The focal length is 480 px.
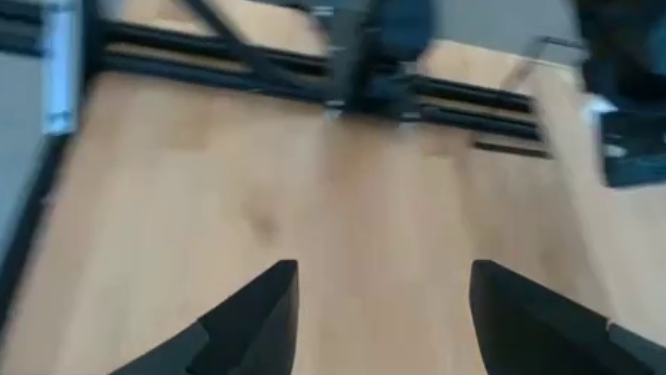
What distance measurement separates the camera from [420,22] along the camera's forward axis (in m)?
0.558

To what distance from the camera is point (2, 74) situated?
5.071 ft

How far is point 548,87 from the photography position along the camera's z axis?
0.556 meters

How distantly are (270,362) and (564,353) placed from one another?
4.8cm

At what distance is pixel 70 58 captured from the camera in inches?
20.56

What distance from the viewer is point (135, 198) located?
0.512 metres

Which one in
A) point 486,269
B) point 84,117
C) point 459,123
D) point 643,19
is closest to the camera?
point 486,269

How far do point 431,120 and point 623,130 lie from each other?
0.429 meters

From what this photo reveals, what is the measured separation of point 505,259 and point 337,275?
0.726 ft

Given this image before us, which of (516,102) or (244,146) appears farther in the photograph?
(516,102)

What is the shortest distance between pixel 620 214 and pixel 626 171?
248 millimetres

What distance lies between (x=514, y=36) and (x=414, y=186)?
2.151 m

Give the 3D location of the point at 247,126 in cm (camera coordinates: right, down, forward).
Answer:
(-10.9, -7.8, 60.3)

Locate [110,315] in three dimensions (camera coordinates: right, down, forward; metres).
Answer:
(-0.211, 0.121, 0.439)

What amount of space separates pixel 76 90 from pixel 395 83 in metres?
0.393

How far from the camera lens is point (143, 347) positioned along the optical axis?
43.1 centimetres

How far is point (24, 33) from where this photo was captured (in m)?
0.582

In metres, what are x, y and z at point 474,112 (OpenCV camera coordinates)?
(0.209, -0.110, 0.703)

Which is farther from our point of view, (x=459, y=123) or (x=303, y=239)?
(x=459, y=123)

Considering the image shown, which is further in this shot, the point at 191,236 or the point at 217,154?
the point at 217,154

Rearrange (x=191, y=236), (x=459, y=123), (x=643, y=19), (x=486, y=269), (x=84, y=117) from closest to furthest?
(x=486, y=269), (x=643, y=19), (x=191, y=236), (x=84, y=117), (x=459, y=123)

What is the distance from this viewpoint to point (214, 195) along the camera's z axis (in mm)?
537

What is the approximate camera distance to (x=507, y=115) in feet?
2.365
